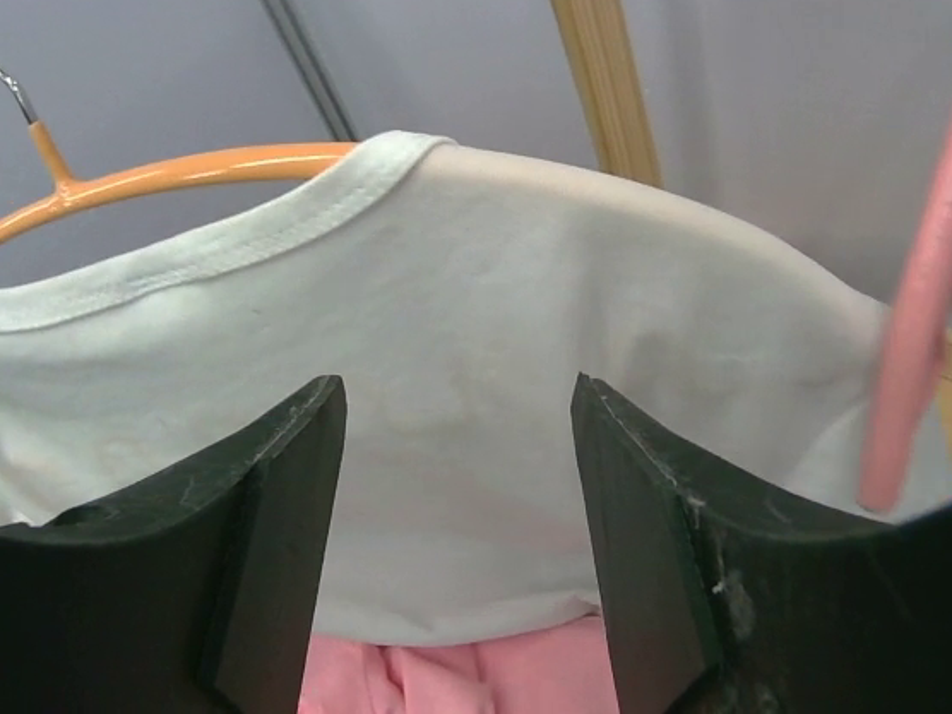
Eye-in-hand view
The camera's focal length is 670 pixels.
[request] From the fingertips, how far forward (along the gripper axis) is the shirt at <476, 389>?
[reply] 45 mm
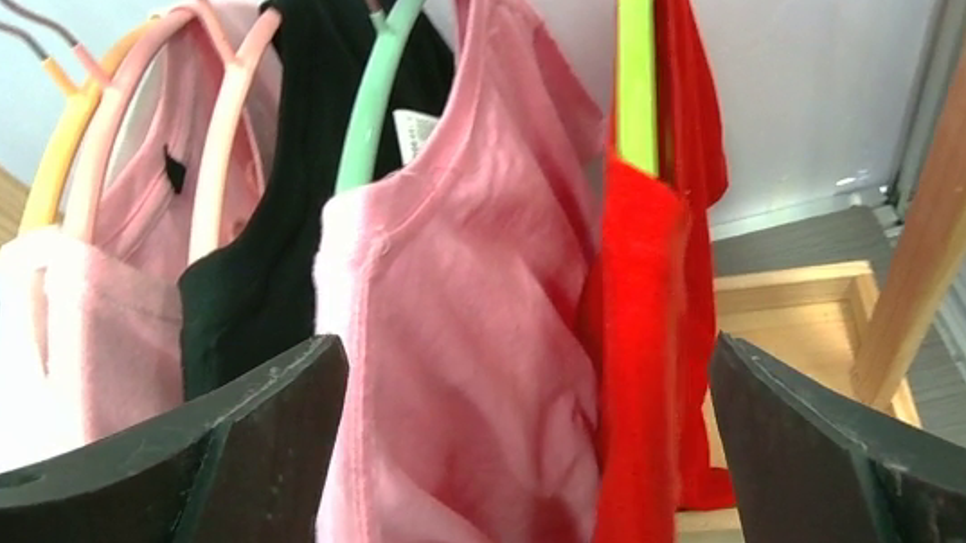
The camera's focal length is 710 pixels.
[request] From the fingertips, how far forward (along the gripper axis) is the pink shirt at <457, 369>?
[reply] 76 mm
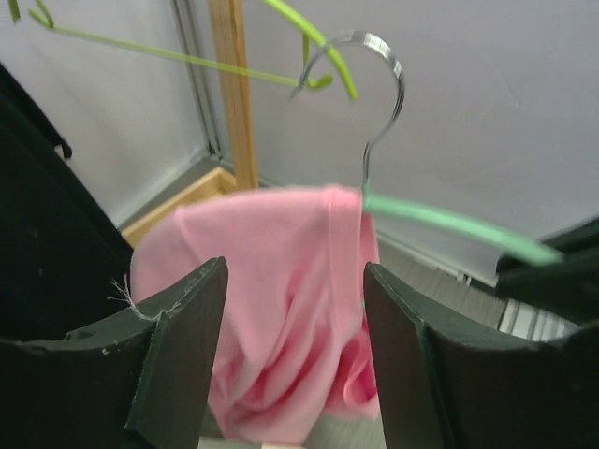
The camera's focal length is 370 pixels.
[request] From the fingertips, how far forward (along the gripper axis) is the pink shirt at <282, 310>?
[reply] 42 mm
